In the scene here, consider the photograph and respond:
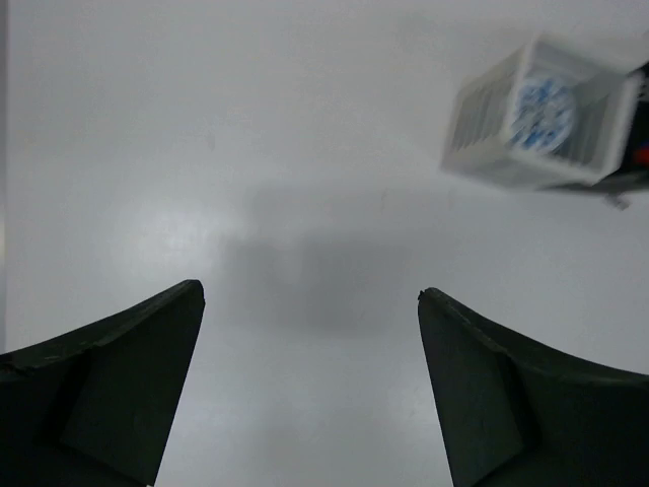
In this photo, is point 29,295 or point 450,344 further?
point 29,295

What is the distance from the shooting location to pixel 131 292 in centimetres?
32.2

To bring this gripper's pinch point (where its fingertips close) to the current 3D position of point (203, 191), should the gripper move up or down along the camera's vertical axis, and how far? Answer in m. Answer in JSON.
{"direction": "up", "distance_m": 0.062}

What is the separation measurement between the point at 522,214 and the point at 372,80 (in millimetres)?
184

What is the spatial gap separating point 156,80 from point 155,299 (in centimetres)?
26.0

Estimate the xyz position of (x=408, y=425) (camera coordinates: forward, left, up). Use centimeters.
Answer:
(36.4, -7.7, -16.4)

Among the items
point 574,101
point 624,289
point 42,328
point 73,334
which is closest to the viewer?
point 73,334

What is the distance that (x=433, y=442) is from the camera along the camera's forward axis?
0.369 metres

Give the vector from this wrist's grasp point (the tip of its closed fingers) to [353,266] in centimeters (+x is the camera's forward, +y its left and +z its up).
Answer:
(19.9, -3.1, 0.0)

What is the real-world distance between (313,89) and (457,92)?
12.9cm

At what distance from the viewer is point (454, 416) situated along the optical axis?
10.7 cm

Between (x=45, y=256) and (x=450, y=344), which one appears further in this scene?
(x=45, y=256)

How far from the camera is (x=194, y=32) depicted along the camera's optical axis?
1.042ft

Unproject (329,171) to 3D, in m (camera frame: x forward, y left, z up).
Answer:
(0.340, -0.004, 0.064)

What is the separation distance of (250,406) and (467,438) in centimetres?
27.8

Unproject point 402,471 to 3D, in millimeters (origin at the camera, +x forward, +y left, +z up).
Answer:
(366, -72, -208)

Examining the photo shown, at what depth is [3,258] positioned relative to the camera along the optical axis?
1.009 feet

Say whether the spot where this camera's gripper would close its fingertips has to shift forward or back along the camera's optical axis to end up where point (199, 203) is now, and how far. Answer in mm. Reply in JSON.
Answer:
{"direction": "forward", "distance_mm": 177}

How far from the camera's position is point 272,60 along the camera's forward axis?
328 mm

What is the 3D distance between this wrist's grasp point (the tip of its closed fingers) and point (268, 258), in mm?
192

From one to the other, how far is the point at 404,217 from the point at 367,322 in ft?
0.321

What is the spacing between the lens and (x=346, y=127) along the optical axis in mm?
340

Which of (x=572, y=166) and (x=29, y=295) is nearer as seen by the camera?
(x=572, y=166)

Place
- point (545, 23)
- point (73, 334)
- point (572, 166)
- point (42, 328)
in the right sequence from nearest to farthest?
point (73, 334) → point (572, 166) → point (42, 328) → point (545, 23)

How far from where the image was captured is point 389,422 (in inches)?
14.22

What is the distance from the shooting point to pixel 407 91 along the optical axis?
34.6cm

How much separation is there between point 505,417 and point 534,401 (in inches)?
0.50
